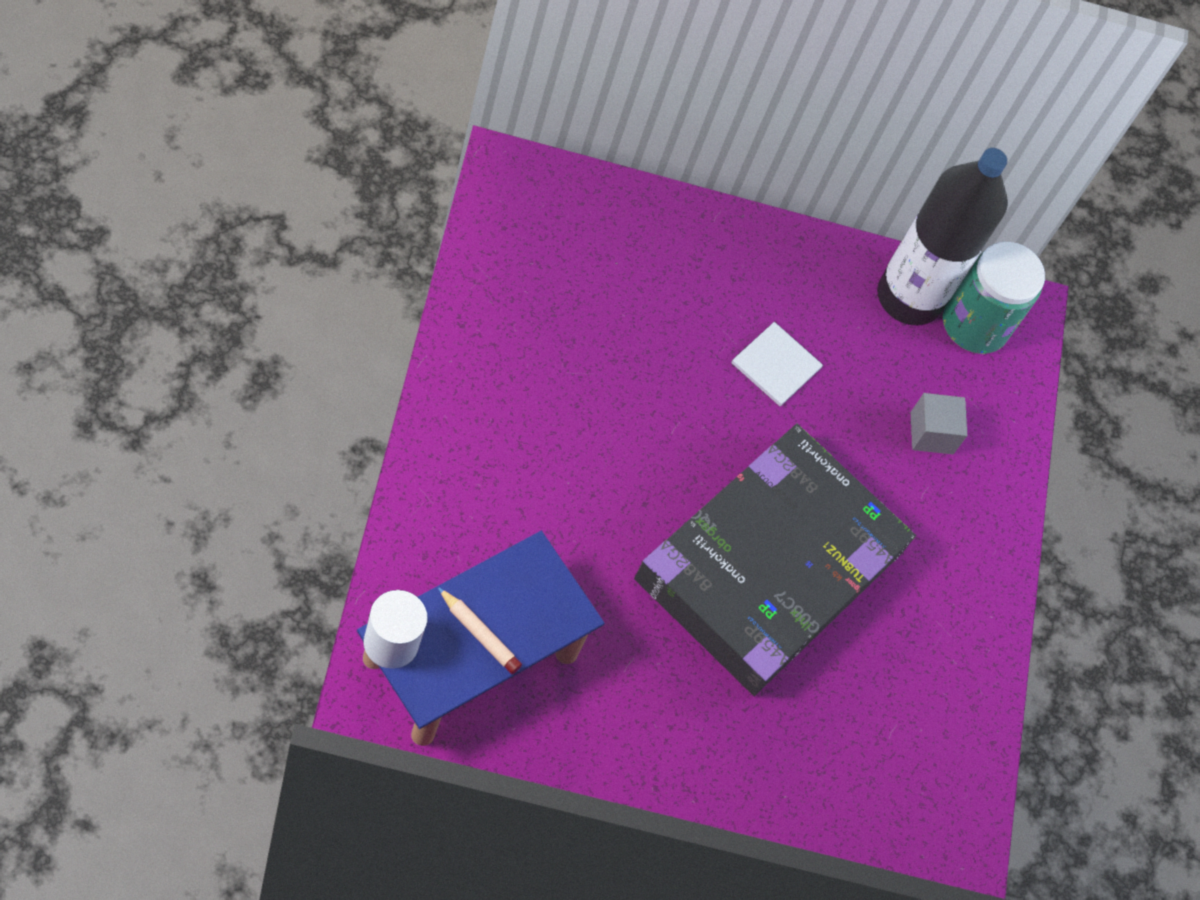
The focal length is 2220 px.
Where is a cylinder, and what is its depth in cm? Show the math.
Pixel: (395, 629)
Edge pixels: (369, 621), (421, 637)
Size in the image = sqrt((421 - 369)^2 + (637 - 621)^2) = 54 px
True size: about 5.7 cm
Distance from the camera = focal length * true size / size in the image = 2220 * 5.7 / 54 = 234.3 cm
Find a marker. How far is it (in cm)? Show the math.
Pixel: (482, 633)
Edge pixels: (438, 588), (517, 670)
Size in the image = sqrt((517 - 438)^2 + (670 - 588)^2) = 114 px
True size: about 12.5 cm
Distance from the camera = focal length * true size / size in the image = 2220 * 12.5 / 114 = 243.4 cm
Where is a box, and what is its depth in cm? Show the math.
Pixel: (774, 558)
Edge pixels: (691, 635), (854, 477)
Size in the image = sqrt((854 - 691)^2 + (635 - 477)^2) = 227 px
True size: about 27.8 cm
Distance from the camera = focal length * true size / size in the image = 2220 * 27.8 / 227 = 271.9 cm
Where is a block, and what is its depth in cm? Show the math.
Pixel: (938, 423)
Edge pixels: (939, 395), (939, 452)
Size in the image = 452 - 395 = 57 px
True size: about 7.0 cm
Distance from the camera = focal length * true size / size in the image = 2220 * 7.0 / 57 = 272.6 cm
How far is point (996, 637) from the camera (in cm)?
260.8
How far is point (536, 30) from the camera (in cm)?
286.0
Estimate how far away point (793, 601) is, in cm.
251.9
